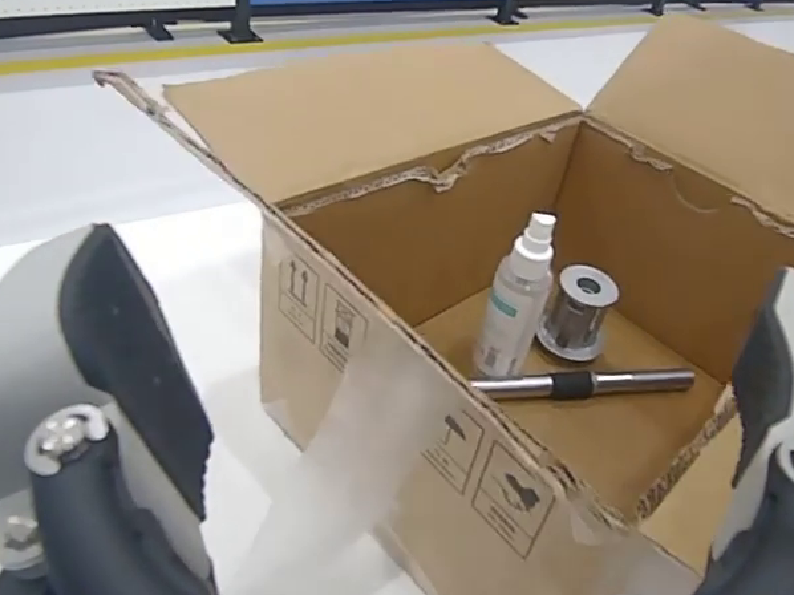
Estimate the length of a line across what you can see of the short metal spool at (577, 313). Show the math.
Real size ≈ 7.7 cm
Opposite edges: (563, 360), (593, 266)
Apparent size = √((593 - 563)² + (360 - 266)²) = 99 px
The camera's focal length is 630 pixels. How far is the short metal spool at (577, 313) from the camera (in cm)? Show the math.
Distance = focal length · real size / apparent size = 630 · 7.7 / 99 = 49.0 cm
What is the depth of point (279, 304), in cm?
35.5
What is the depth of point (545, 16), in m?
3.67
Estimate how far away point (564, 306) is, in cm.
48.2
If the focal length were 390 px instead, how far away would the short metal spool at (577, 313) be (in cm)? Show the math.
Distance = focal length · real size / apparent size = 390 · 7.7 / 99 = 30.3 cm
